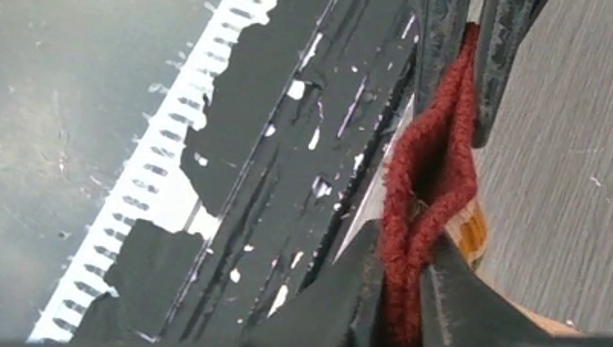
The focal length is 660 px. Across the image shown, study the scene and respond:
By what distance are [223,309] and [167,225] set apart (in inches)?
2.34

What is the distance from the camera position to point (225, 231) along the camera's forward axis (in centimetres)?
38.4

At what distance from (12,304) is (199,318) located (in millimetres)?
109

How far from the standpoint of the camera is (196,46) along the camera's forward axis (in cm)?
42.3

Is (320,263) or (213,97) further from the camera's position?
(213,97)

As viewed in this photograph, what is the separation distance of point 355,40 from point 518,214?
0.144 meters

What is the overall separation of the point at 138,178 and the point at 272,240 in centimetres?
9.0

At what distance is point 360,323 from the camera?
3.59 inches

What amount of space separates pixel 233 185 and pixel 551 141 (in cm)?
18.3

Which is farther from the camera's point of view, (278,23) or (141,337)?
(278,23)

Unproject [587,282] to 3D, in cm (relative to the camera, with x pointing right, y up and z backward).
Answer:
(14.8, -5.8, -33.2)

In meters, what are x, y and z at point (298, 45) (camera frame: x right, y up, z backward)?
(-0.003, 0.078, -0.407)

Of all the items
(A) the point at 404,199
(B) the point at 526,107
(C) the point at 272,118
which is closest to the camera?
(A) the point at 404,199

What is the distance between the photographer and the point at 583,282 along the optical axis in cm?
33.2

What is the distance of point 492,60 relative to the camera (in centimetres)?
13.4

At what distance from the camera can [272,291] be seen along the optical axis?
369mm

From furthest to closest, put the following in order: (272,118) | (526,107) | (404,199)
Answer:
(272,118) → (526,107) → (404,199)

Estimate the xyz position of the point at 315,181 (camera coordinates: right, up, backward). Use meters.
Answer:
(0.007, -0.004, -0.382)

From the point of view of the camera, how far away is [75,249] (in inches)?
15.78

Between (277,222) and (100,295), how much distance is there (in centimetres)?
10.5

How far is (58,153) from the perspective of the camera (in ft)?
1.383

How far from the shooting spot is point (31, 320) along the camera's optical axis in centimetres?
39.5

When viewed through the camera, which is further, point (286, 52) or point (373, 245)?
point (286, 52)
